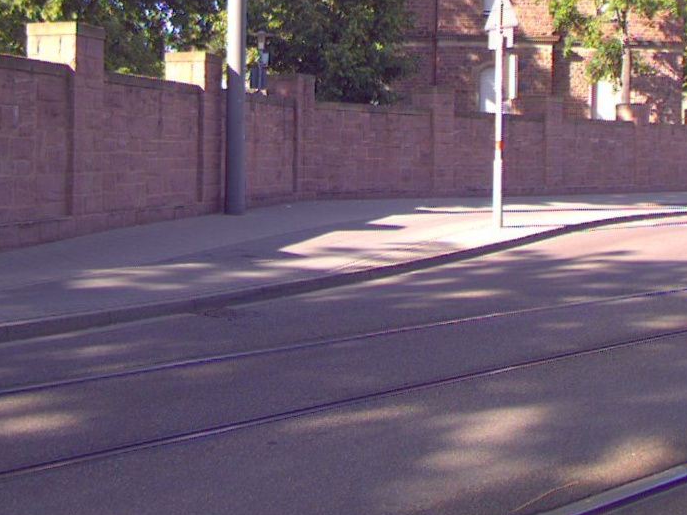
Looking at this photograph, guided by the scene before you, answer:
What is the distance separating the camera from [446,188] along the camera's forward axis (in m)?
24.9

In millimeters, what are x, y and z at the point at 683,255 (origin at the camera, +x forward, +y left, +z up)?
(13766, -4506, 61)

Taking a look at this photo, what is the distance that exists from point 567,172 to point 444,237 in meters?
15.7

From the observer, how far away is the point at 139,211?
47.4ft

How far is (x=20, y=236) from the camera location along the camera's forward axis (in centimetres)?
1156

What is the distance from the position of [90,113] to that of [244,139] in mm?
5967

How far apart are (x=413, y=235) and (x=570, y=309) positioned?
4.99 meters

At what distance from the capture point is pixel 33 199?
1196 centimetres

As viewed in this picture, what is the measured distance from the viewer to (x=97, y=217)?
528 inches

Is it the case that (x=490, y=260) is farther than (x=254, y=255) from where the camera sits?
Yes

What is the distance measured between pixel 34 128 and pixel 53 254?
6.46ft

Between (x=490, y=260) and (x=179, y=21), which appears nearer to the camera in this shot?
(x=490, y=260)

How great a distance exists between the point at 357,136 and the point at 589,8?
2106 cm

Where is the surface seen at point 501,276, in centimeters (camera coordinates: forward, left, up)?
(1130, -173, -19)

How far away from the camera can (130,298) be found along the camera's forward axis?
861 centimetres

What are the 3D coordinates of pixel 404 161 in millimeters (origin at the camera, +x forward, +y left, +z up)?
(23889, -1428, 2245)

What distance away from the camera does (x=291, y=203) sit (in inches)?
723

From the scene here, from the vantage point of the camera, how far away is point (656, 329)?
8567 millimetres

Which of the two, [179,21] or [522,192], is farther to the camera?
[179,21]

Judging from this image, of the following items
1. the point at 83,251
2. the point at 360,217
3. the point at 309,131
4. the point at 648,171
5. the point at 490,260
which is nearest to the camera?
the point at 83,251

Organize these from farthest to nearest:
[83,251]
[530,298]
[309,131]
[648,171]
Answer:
[648,171] > [309,131] > [83,251] > [530,298]

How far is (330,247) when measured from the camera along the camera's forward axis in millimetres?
12453

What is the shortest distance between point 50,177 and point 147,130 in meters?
2.79
